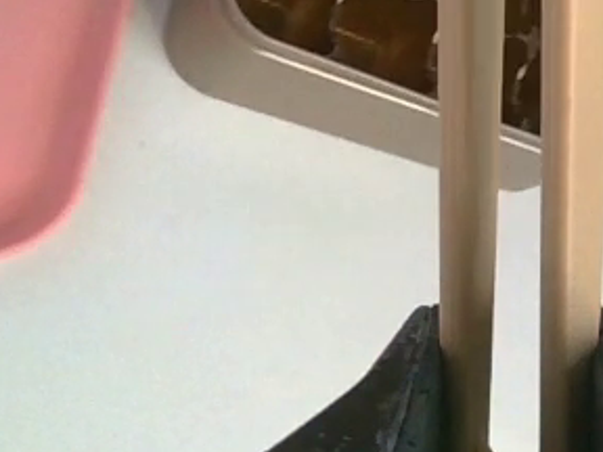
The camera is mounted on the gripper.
So how far away from us is pixel (21, 145) in this picture?
a: 330 millimeters b: 146 millimeters c: 220 millimeters d: 497 millimeters
a

Compute the norm of the vector from pixel (7, 352) to pixel (323, 314).
a: 111 millimeters b: 66 millimeters
a

At what distance from the camera does pixel (112, 252) appear?
a: 338 millimeters b: 125 millimeters c: 76 millimeters d: 206 millimeters
a

